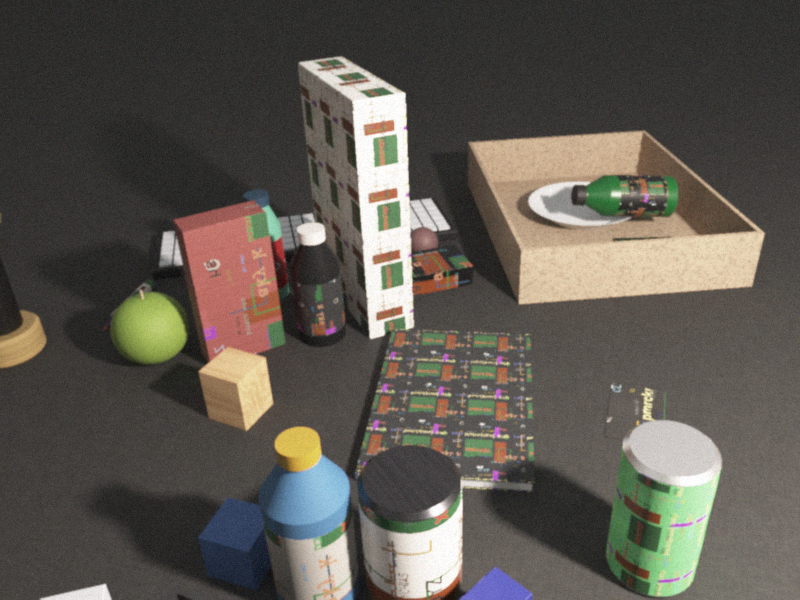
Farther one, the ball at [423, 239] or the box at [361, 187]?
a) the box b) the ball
b)
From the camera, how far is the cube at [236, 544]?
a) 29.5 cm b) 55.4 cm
b)
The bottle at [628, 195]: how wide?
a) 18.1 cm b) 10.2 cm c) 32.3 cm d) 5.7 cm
d)
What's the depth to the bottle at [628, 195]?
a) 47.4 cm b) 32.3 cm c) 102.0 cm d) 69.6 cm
c)
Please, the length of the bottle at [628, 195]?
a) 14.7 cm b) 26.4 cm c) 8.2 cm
a)
